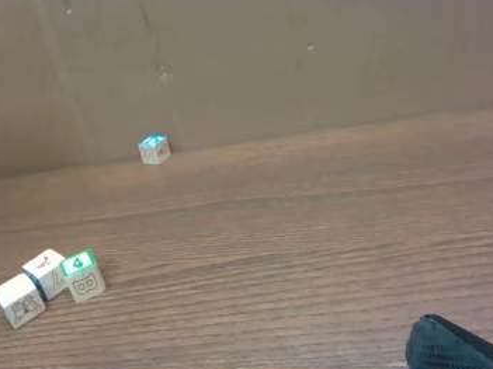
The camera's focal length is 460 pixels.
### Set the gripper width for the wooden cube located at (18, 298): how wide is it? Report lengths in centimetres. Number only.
3.0

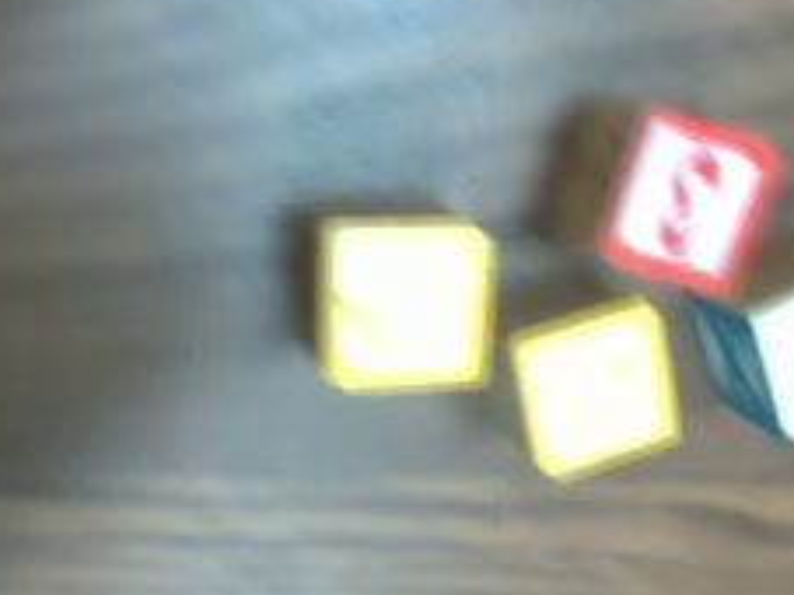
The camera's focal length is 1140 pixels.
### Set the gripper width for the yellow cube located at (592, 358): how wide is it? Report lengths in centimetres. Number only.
3.2

